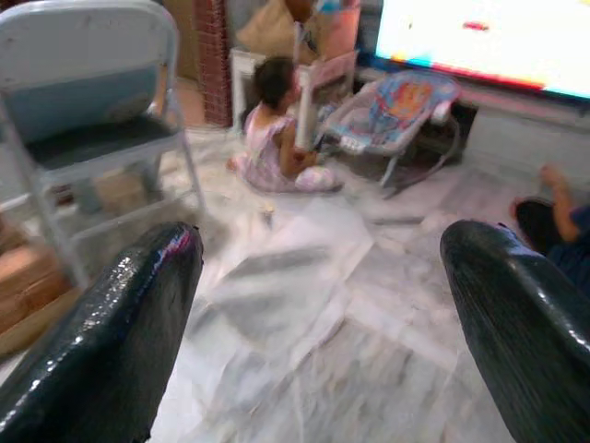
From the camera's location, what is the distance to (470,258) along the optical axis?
85mm

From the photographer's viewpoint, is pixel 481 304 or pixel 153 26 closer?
pixel 481 304

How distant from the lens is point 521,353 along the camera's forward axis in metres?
0.067

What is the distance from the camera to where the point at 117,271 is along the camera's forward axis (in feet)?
0.232

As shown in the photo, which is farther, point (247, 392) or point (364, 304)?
point (364, 304)

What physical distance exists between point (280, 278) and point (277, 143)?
0.533 m

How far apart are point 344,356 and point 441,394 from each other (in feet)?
0.793

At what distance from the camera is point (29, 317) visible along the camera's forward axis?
0.948 metres

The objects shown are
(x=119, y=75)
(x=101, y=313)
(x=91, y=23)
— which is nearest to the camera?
(x=101, y=313)

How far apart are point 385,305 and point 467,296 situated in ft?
3.465

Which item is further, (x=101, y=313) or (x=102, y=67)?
(x=102, y=67)

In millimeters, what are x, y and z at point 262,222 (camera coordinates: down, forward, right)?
(15, 1393, -119)

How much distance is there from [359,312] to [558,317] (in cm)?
105.2

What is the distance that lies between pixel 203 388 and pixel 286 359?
0.690ft

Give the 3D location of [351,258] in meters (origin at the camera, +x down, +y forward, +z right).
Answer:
(0.133, 1.249, 0.191)

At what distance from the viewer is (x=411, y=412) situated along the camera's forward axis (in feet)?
2.818

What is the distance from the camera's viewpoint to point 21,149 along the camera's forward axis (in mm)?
879

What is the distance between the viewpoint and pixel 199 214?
1.422 metres

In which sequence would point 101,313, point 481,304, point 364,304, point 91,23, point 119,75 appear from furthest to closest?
point 364,304 > point 119,75 > point 91,23 > point 481,304 > point 101,313

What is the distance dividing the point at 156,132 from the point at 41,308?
557mm

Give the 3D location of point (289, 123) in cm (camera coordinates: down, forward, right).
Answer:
(-35.5, 139.3, -1.6)

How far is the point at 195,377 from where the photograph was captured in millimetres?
910

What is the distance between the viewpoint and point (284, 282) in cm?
115.6
